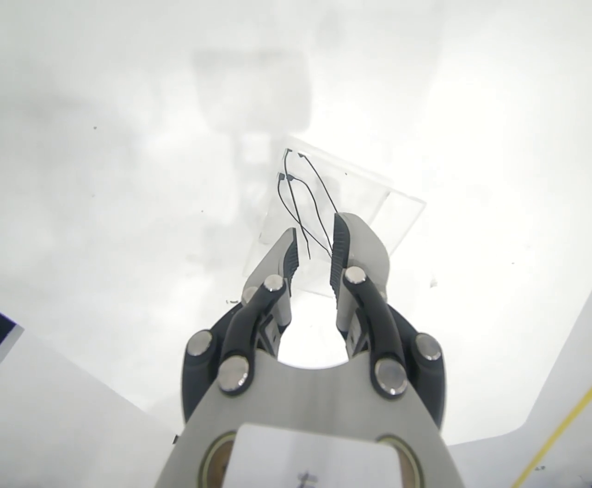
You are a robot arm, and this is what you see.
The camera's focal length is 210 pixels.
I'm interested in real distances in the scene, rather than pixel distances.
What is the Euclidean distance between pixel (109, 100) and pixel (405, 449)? 8.4in.
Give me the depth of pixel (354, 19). 4.6in.
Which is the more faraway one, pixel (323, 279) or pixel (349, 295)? Pixel (323, 279).
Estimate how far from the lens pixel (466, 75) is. 5.2in.
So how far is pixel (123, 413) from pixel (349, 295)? 90.4in.
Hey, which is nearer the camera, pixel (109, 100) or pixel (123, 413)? Pixel (109, 100).
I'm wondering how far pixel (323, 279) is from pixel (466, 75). 7.3in.
